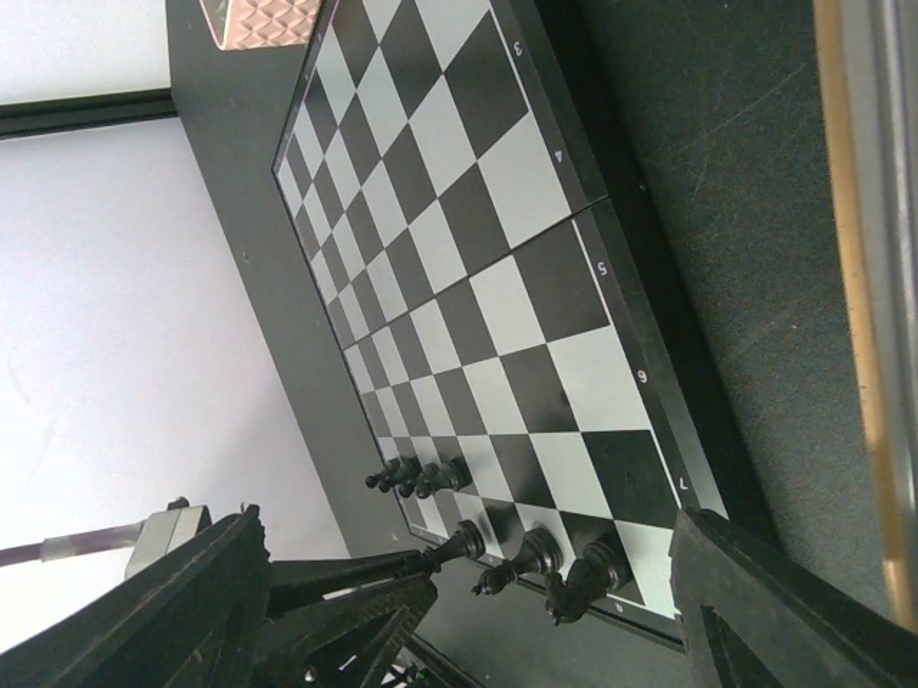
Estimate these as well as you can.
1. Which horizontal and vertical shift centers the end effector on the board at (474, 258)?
2 millimetres right; 10 millimetres up
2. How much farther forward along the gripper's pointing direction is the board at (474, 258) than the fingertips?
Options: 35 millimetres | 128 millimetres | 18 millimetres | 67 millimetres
128 millimetres
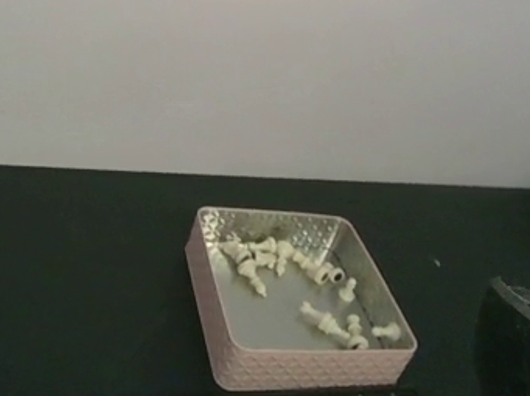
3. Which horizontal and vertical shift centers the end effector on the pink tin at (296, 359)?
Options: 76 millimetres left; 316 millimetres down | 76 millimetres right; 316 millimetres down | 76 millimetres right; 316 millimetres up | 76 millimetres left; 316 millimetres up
76 millimetres right; 316 millimetres down
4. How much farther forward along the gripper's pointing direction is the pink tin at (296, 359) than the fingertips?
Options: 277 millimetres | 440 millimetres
277 millimetres
